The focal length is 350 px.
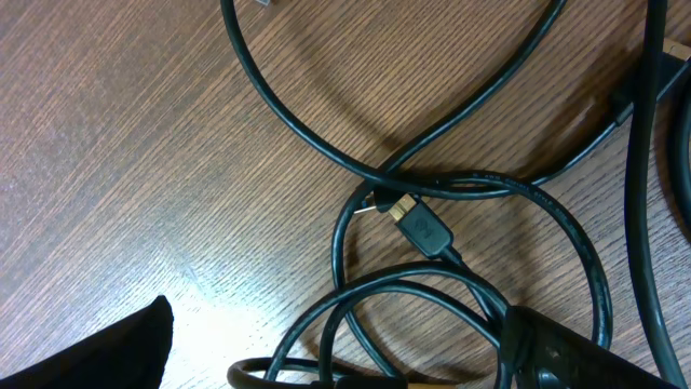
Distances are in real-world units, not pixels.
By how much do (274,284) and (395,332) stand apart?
0.210 ft

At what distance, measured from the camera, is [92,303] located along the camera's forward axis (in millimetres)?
208

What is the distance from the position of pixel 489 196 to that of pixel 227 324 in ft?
0.480

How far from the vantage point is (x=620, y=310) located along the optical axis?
0.466ft

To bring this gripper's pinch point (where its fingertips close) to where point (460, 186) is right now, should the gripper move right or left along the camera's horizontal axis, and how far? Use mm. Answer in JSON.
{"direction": "right", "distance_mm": 50}

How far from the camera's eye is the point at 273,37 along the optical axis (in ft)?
0.573

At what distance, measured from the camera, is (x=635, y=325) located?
14.1cm

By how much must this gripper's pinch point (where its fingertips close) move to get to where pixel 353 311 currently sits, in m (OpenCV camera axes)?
(0.006, 0.021, 0.070)

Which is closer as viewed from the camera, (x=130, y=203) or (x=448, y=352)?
(x=448, y=352)

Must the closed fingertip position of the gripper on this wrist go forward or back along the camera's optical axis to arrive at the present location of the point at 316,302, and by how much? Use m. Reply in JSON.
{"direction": "forward", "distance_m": 0.066}

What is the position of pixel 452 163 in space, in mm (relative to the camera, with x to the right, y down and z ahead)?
(49, -13, 156)

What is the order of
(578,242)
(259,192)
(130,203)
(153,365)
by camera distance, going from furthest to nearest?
1. (130,203)
2. (259,192)
3. (578,242)
4. (153,365)

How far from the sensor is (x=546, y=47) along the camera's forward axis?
0.146 m

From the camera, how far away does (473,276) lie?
0.460 feet

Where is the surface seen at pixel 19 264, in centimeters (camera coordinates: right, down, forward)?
(-20.5, 4.5, 22.1)

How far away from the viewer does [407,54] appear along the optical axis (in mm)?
159

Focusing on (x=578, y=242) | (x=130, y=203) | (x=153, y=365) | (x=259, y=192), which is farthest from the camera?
(x=130, y=203)

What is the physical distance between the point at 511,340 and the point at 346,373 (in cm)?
10.0

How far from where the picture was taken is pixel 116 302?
0.667 feet

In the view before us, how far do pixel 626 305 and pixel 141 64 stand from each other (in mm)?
262

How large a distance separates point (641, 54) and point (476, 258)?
0.342 ft

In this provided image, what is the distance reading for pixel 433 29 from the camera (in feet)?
0.512

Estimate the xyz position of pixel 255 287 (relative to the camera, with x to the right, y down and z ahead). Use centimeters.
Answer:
(-4.5, 4.9, 18.1)

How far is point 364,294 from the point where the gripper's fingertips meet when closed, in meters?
0.062

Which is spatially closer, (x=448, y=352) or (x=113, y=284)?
(x=448, y=352)

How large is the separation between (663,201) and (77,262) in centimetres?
29.9

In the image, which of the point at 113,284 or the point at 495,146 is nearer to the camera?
the point at 495,146
